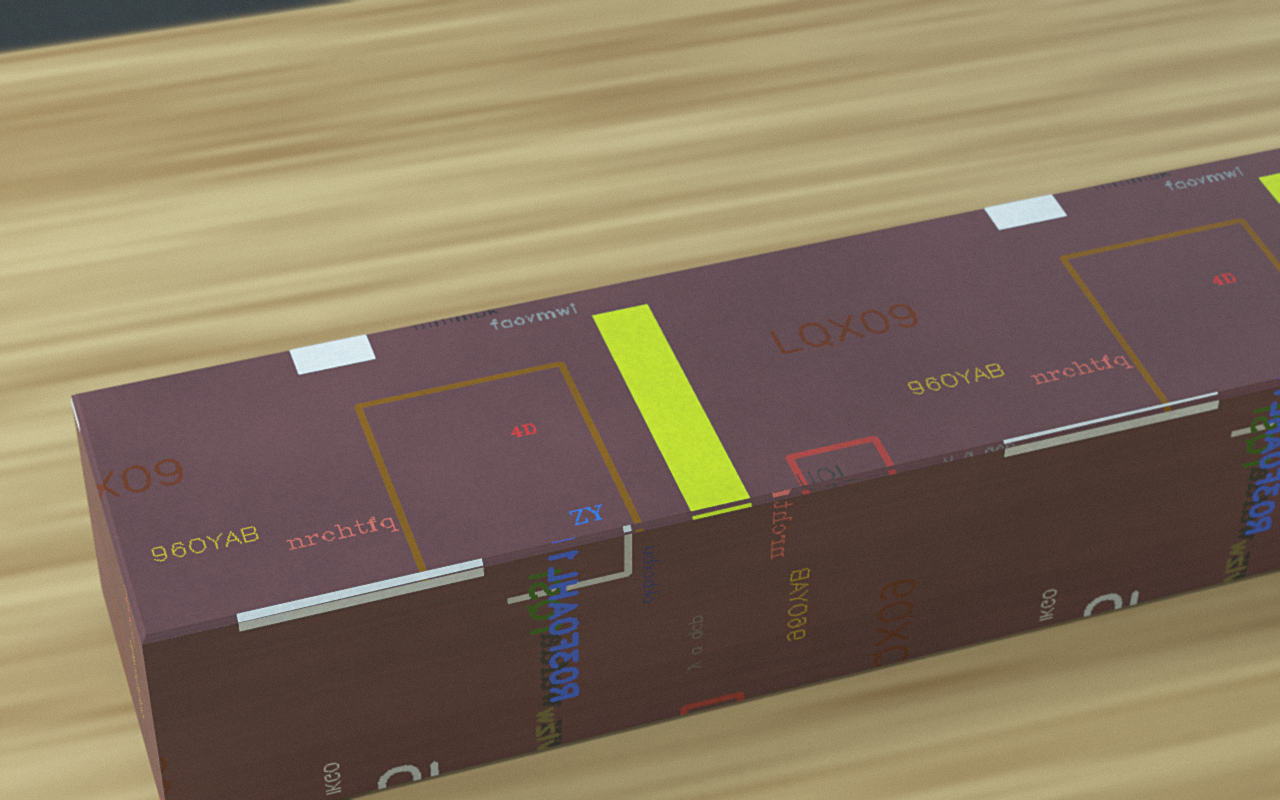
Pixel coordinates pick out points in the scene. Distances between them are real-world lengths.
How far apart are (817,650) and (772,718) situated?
11mm

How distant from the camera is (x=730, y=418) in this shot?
1.248 feet

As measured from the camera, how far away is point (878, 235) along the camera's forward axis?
410mm

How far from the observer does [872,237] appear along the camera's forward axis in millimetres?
410

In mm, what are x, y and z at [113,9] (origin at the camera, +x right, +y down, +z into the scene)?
(-295, -219, 1612)

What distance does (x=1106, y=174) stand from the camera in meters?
0.485

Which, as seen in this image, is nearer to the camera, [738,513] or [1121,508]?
[738,513]

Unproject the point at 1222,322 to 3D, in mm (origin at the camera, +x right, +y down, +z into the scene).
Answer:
(80, -11, 396)

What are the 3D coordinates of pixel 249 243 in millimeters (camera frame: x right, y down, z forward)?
(-64, -25, 469)

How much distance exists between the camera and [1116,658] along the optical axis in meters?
0.401

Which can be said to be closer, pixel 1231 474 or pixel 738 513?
pixel 738 513

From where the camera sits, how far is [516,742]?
38.4 cm

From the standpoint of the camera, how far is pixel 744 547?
1.226 feet

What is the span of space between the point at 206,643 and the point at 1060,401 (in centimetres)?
11.7

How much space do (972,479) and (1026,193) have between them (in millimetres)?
113

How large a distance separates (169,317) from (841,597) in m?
0.128

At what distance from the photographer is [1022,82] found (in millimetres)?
505

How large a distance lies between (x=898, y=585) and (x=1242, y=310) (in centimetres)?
6.2

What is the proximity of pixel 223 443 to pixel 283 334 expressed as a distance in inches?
3.05

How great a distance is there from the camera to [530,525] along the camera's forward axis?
1.197 ft
